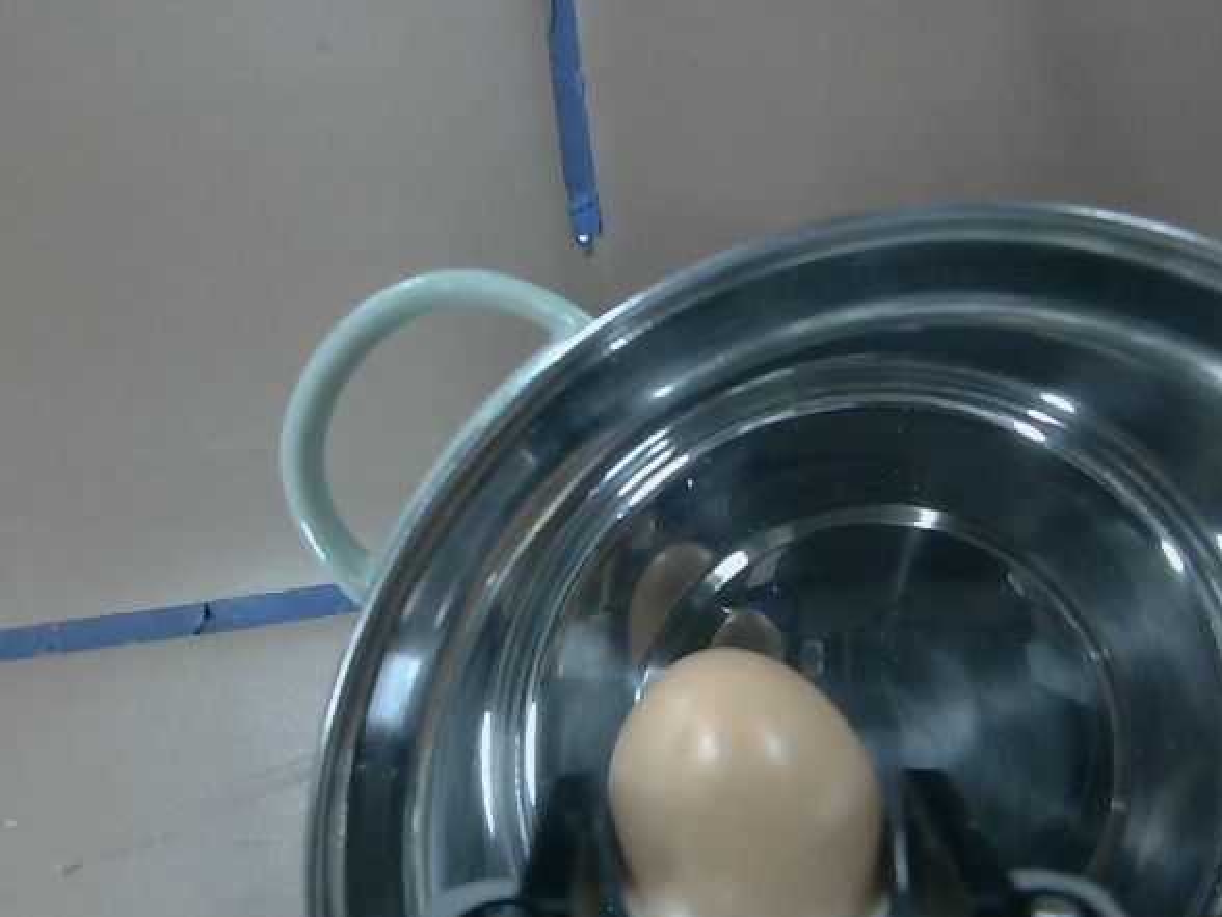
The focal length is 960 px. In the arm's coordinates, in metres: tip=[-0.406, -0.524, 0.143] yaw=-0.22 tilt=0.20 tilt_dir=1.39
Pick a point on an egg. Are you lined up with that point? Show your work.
Egg: pixel (745, 795)
Going straight down, the gripper lands at: (745, 831)
Error right in the picture ≈ 0.000 m
Error up in the picture ≈ 0.007 m
Picture right, in the arm's axes = (cos(yaw), sin(yaw)) = (cos(-0.22), sin(-0.22)) = (0.976, -0.218)
Picture up, in the arm's axes = (-sin(yaw), cos(yaw)) = (0.218, 0.976)
Move = error right · picture right + error up · picture up = 0.000 · (0.976, -0.218) + 0.007 · (0.218, 0.976) = (0.002, 0.007) m
Goal = tip + move = (-0.406, -0.524) + (0.002, 0.007) = (-0.404, -0.517) m
Length of the move = √(0.002² + 0.007²) = 0.007 m
Lined up (within 0.02 m)? 0.007 < 0.02, so yes
